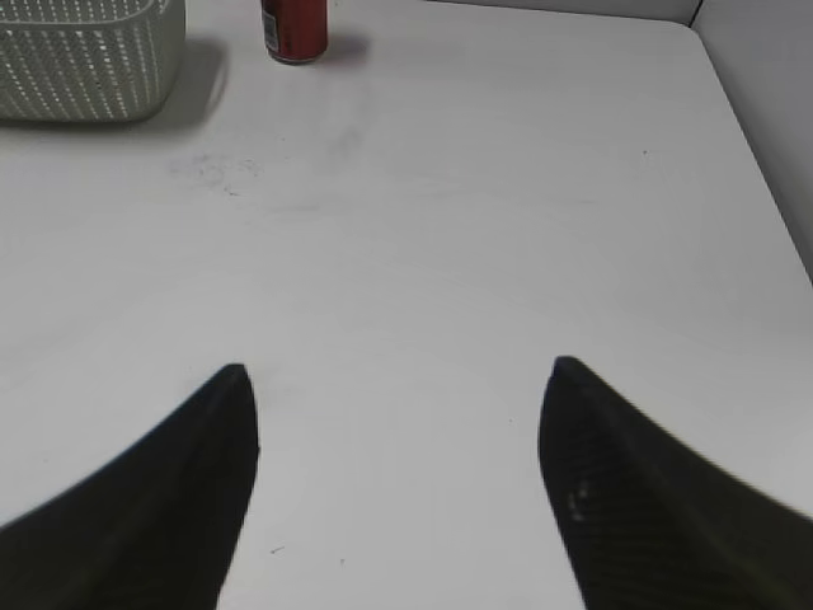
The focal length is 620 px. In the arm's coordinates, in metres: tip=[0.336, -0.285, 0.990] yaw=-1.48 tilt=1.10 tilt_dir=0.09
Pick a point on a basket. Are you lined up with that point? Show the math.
Basket: at (80, 60)
Spot straight below the gripper: (394, 602)
Error right in the picture ≈ -0.171 m
Error up in the picture ≈ 0.258 m
Picture right, in the arm's axes = (cos(yaw), sin(yaw)) = (cos(-1.48), sin(-1.48)) = (0.091, -0.996)
Picture up, in the arm's axes = (-sin(yaw), cos(yaw)) = (0.996, 0.091)
Move = error right × picture right + error up × picture up = -0.171 × (0.091, -0.996) + 0.258 × (0.996, 0.091) = (0.241, 0.194) m
Goal = tip + move = (0.336, -0.285) + (0.241, 0.194) = (0.577, -0.091) m
Length of the move = √(0.241² + 0.194²) = 0.309 m
Lined up (within 0.02 m)? 0.309 ≥ 0.02, so no
